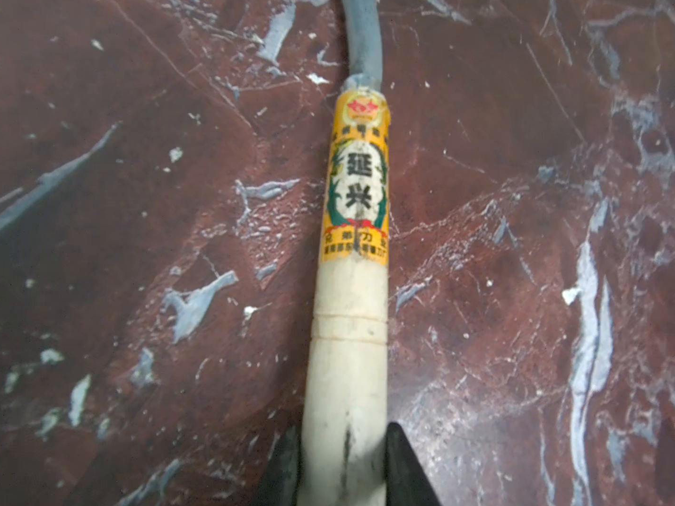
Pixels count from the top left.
> whats the distance to the orange-yellow label at (x=355, y=179) from the gripper fingers
I need it in m. Roughly is fine. Tell me briefly.
approx 0.07 metres
> whats the distance to the labelled sickle at (x=346, y=347) from the gripper fingers
I need it in m. Roughly is fine. Answer in a sentence.
The labelled sickle at (x=346, y=347) is 0.03 metres away.
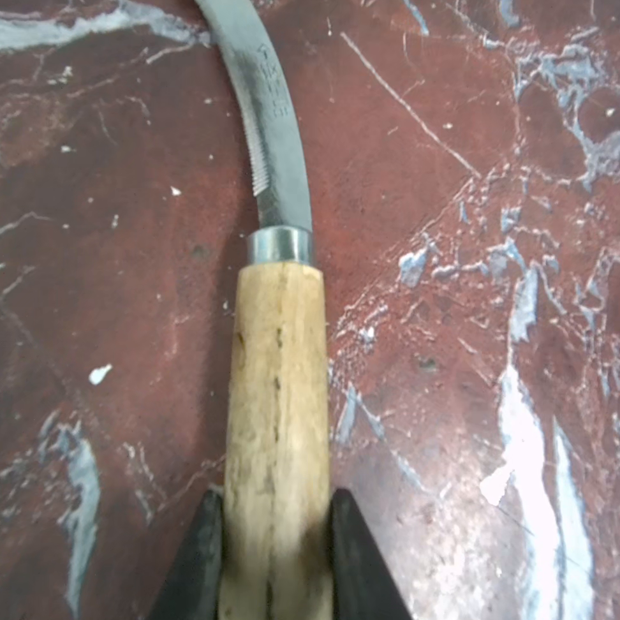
> whats the distance to the small sickle at (x=278, y=346) from the gripper fingers
I need it in m. Roughly is fine. Tell me briefly.
approx 0.03 metres
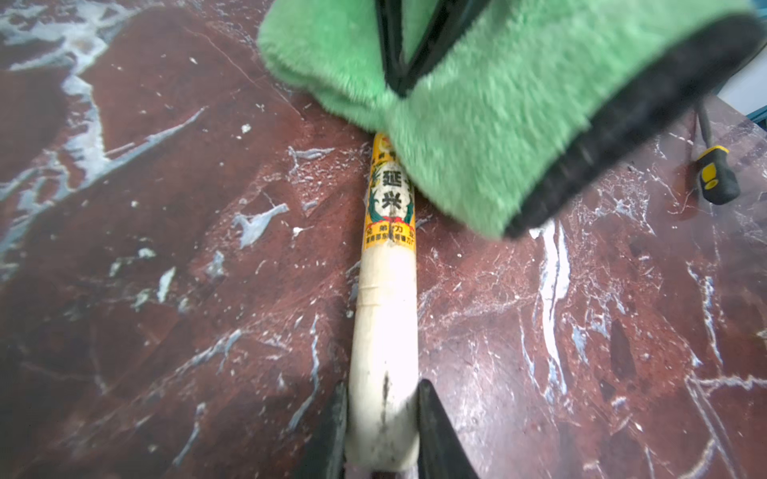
> whats the distance to the small sickle at (x=384, y=332) from the gripper fingers
I need it in m. Roughly is fine. Tell me briefly.
approx 0.02 metres
